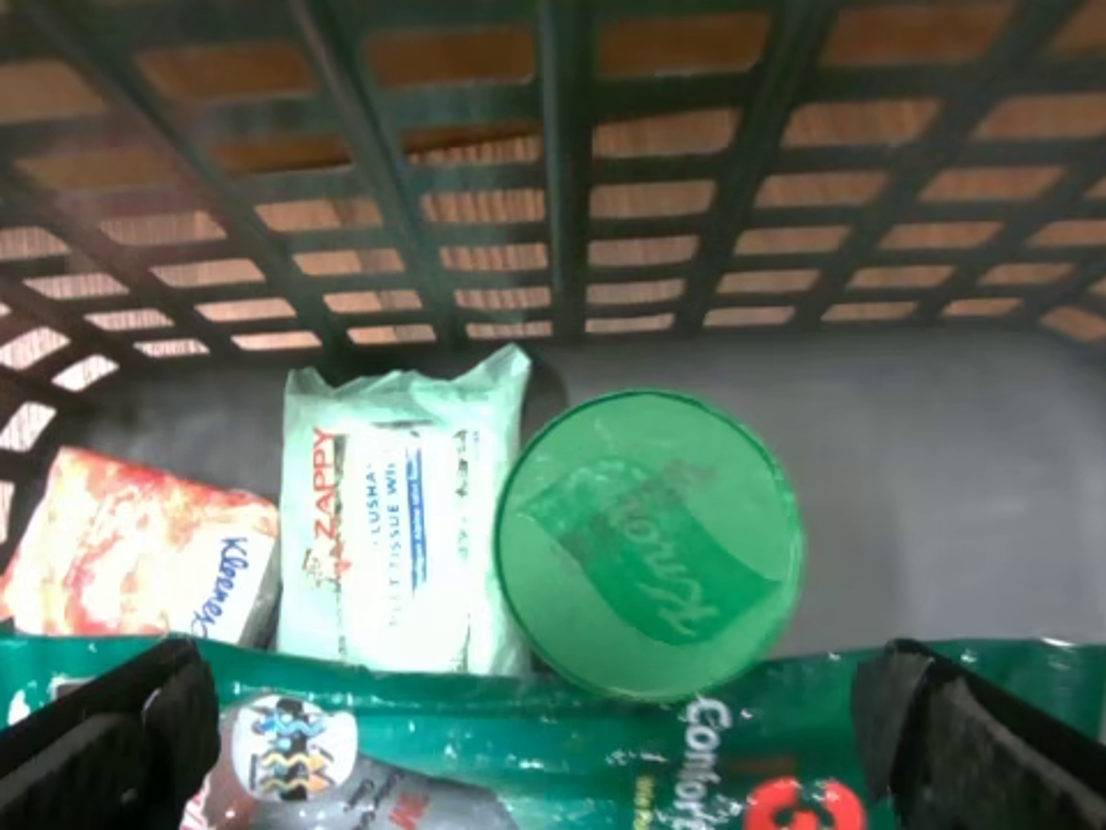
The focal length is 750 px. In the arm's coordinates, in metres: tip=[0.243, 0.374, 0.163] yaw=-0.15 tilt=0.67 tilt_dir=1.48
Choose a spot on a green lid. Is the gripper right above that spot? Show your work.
Green lid: at (648, 540)
Spot straight below the gripper: (553, 641)
Error right in the image ≈ 0.020 m
Error up in the image ≈ 0.021 m
Image right, in the arm's axes = (cos(yaw), sin(yaw)) = (cos(-0.15), sin(-0.15)) = (0.989, -0.149)
Image up, in the arm's axes = (-sin(yaw), cos(yaw)) = (0.149, 0.989)
Move = error right × image right + error up × image up = 0.020 × (0.989, -0.149) + 0.021 × (0.149, 0.989) = (0.023, 0.018) m
New position = tip + move = (0.243, 0.374) + (0.023, 0.018) = (0.266, 0.392) m
Distance to move = √(0.023² + 0.018²) = 0.029 m
Lined up (within 0.02 m)? 0.029 ≥ 0.02, so no
